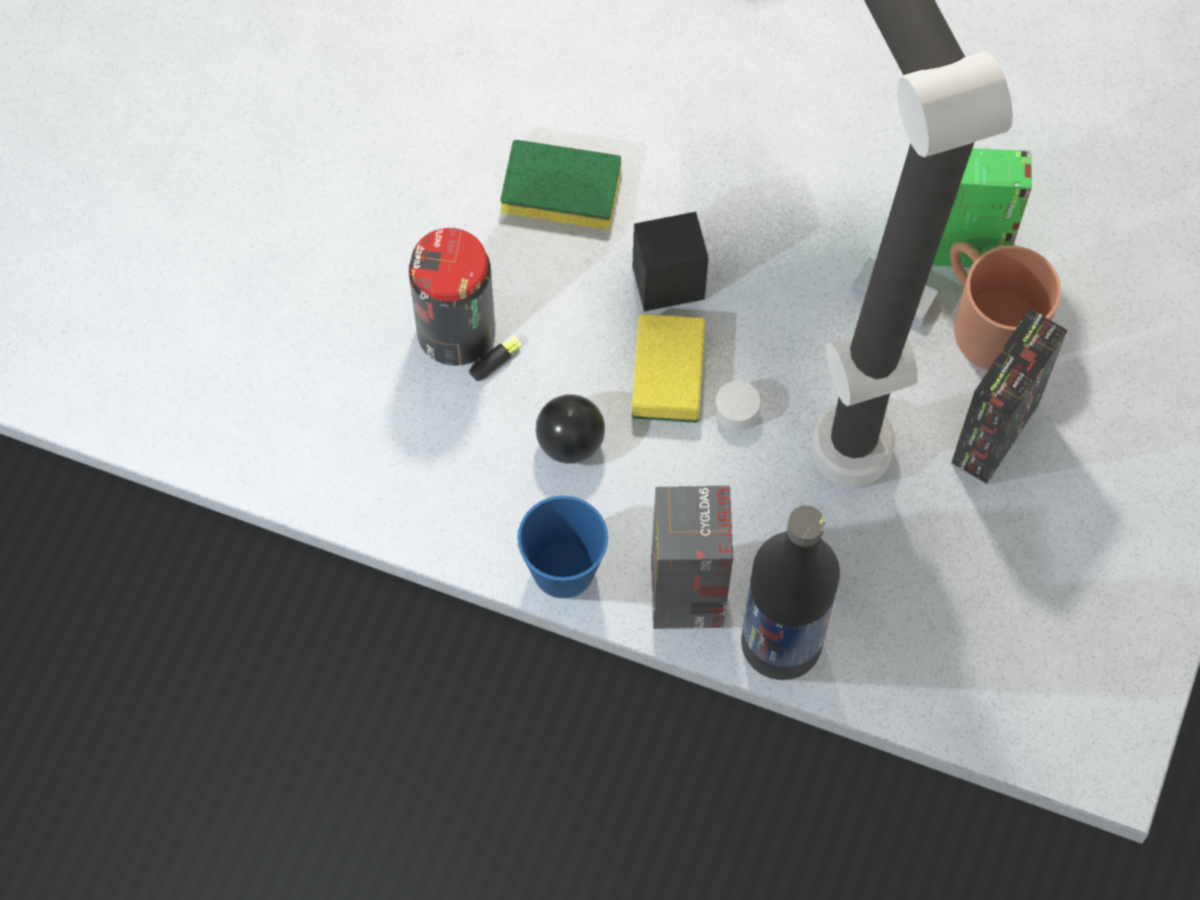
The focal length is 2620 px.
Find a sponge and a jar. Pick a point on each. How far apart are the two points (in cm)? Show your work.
Sponge: pixel (561, 184), depth: about 259.2 cm
Jar: pixel (452, 296), depth: about 240.6 cm
Gap across the image: about 15.6 cm
Depth gap = 259.2 - 240.6 = 18.6 cm
Total distance = sqrt(gap across the image^2 + depth gap^2) = sqrt(15.6^2 + 18.6^2) = 24.3 cm
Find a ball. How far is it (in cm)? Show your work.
Location: (570, 429)
Edge pixels: (535, 429), (604, 429)
Apparent size = 604 - 535 = 69 px
Actual size: about 6.5 cm
Distance = focal length * actual size / apparent size = 2620 * 6.5 / 69 = 246.8 cm
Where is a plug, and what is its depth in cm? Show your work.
Location: (494, 359)
Edge pixels: (472, 376), (518, 340)
Apparent size = sqrt((518 - 472)^2 + (376 - 340)^2) = 58 px
Actual size: about 5.9 cm
Distance = focal length * actual size / apparent size = 2620 * 5.9 / 58 = 266.5 cm
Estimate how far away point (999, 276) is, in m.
2.544
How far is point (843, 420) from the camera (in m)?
2.408
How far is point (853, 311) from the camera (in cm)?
256.8
